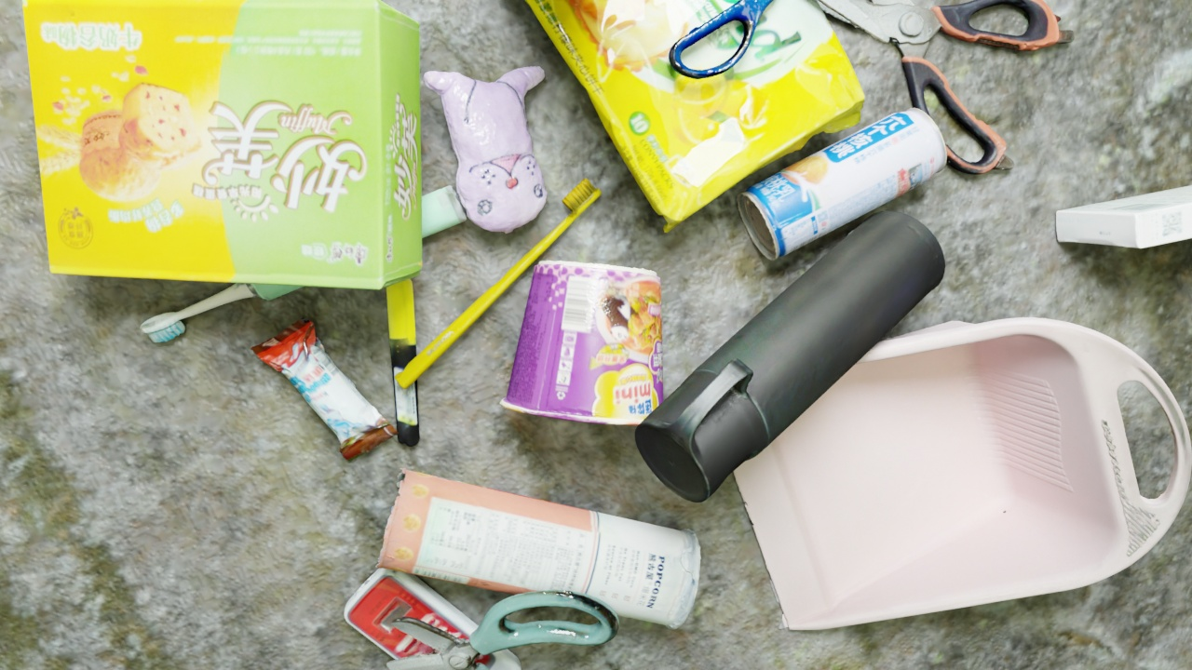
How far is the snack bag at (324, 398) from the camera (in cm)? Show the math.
Opposite edges: (281, 332), (372, 449)
Physical size across the line of sight ≈ 10.1 cm
Size in pixels = √((372 - 281)² + (449 - 332)²) = 148 px
Focal length ≈ 850 px
Depth = focal length · physical size / size in pixels = 850 · 10.1 / 148 = 58.0 cm
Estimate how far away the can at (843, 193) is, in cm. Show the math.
Opposite edges: (746, 230), (940, 130)
Physical size across the line of sight ≈ 15.0 cm
Size in pixels = √((940 - 746)² + (230 - 130)²) = 218 px
Depth = focal length · physical size / size in pixels = 850 · 15.0 / 218 = 58.5 cm
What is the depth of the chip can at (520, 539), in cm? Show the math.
Opposite edges: (387, 519), (697, 588)
Physical size across the line of sight ≈ 22.3 cm
Size in pixels = √((697 - 387)² + (588 - 519)²) = 318 px
Depth = focal length · physical size / size in pixels = 850 · 22.3 / 318 = 59.6 cm
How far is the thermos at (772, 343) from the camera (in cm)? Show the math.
Opposite edges: (657, 475), (929, 229)
Physical size across the line of sight ≈ 23.2 cm
Size in pixels = √((929 - 657)² + (475 - 229)²) = 367 px
Depth = focal length · physical size / size in pixels = 850 · 23.2 / 367 = 53.7 cm
